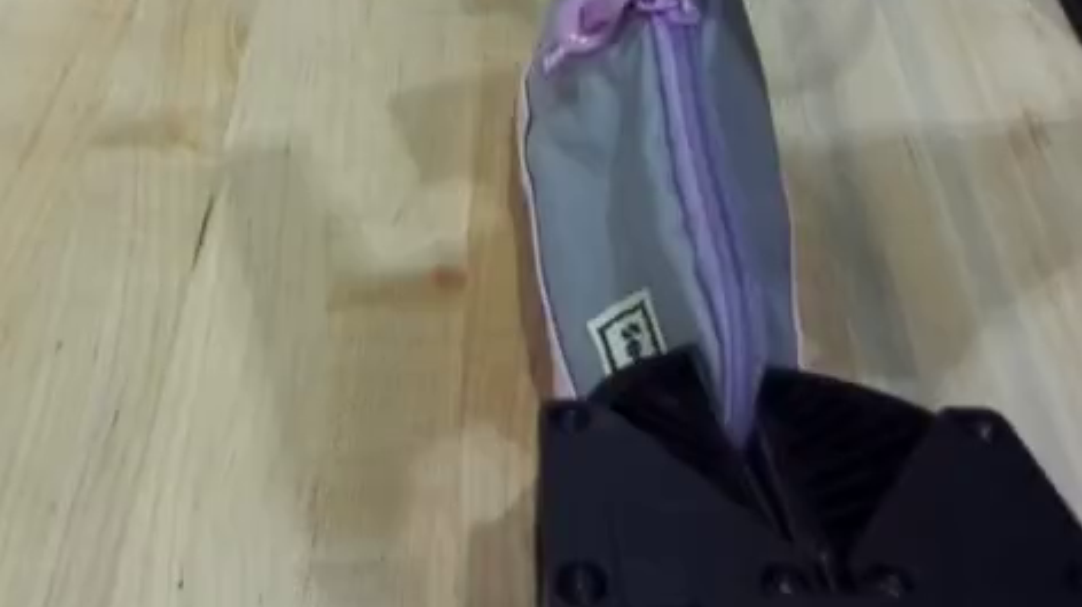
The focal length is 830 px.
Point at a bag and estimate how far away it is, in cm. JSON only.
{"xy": [659, 202], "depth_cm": 20.4}
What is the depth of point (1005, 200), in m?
0.338
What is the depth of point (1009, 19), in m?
0.395
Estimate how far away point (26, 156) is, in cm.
29.2
